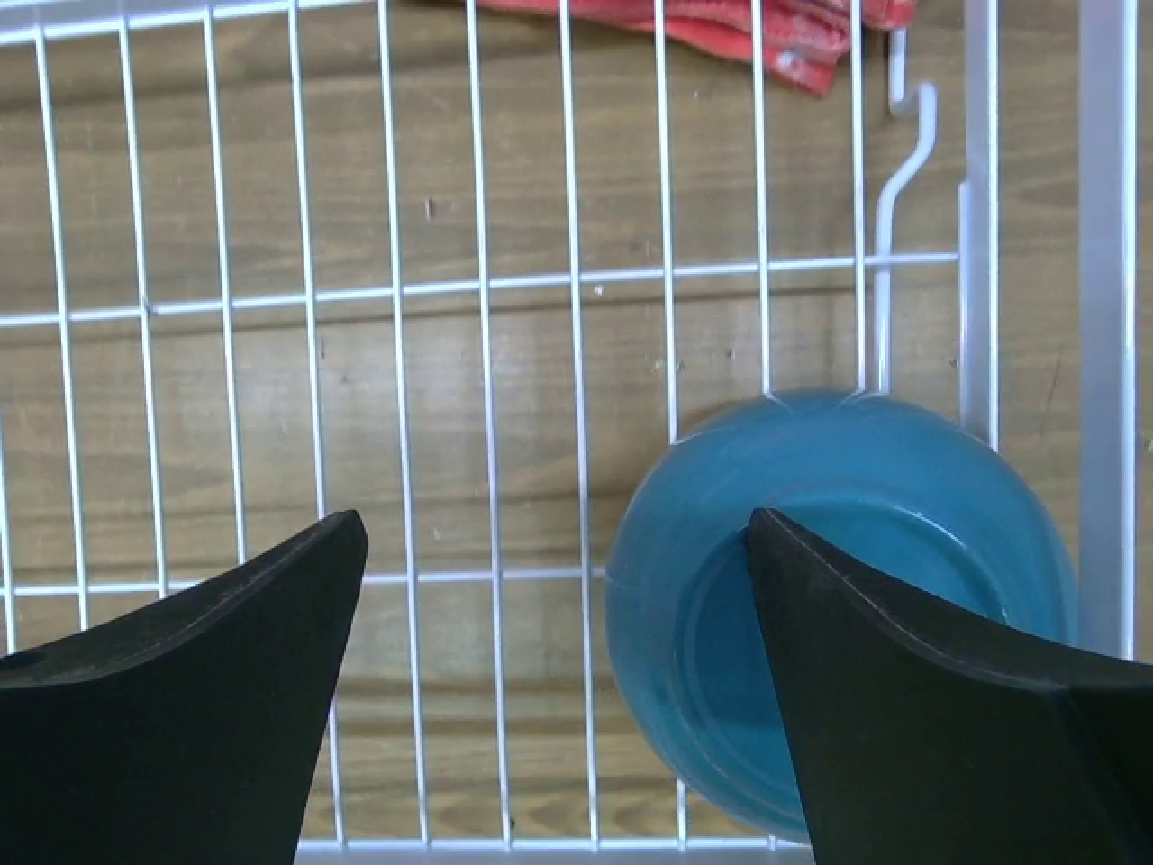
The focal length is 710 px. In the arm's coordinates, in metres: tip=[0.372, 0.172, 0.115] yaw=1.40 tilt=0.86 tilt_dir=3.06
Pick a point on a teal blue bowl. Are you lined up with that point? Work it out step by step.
Teal blue bowl: at (871, 469)
Going straight down, the gripper lands at: (596, 488)
Offset right in the image ~ 0.067 m
Offset up in the image ~ 0.012 m
Image right, in the arm's axes = (cos(yaw), sin(yaw)) = (cos(1.40), sin(1.40)) = (0.170, 0.985)
Image up, in the arm's axes = (-sin(yaw), cos(yaw)) = (-0.985, 0.170)
Move = offset right * image right + offset up * image up = 0.067 * (0.170, 0.985) + 0.012 * (-0.985, 0.170) = (0.000, 0.068) m
Goal = tip + move = (0.372, 0.172) + (0.000, 0.068) = (0.372, 0.240) m
Distance to move = sqrt(0.000**2 + 0.068**2) = 0.068 m
Lined up (within 0.02 m)? 0.068 >= 0.02, so no
